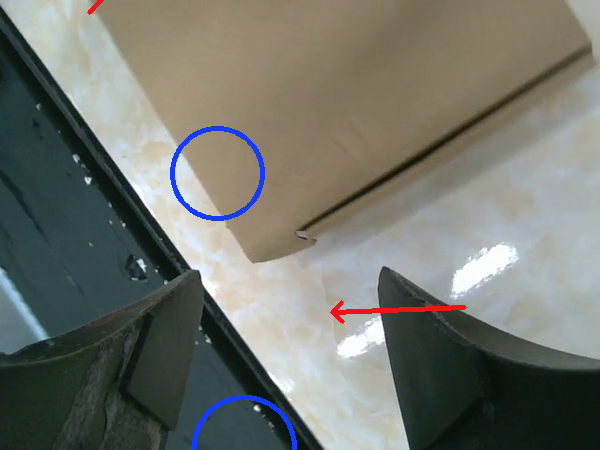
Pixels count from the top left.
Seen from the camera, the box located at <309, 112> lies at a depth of 16.0 centimetres.
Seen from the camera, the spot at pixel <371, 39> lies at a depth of 14.9 centimetres.
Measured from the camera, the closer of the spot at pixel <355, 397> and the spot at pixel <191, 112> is the spot at pixel <191, 112>.
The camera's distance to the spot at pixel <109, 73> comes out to 22.6 centimetres.
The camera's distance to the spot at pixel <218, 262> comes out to 22.6 centimetres.
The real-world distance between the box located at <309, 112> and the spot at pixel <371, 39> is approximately 3.8 centimetres.
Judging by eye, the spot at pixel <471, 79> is 14.1 centimetres from the camera.
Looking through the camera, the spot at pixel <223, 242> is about 22.3 centimetres away.
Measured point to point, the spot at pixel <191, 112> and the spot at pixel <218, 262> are 9.2 centimetres apart.
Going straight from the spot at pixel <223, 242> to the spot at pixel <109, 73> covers 12.7 centimetres.
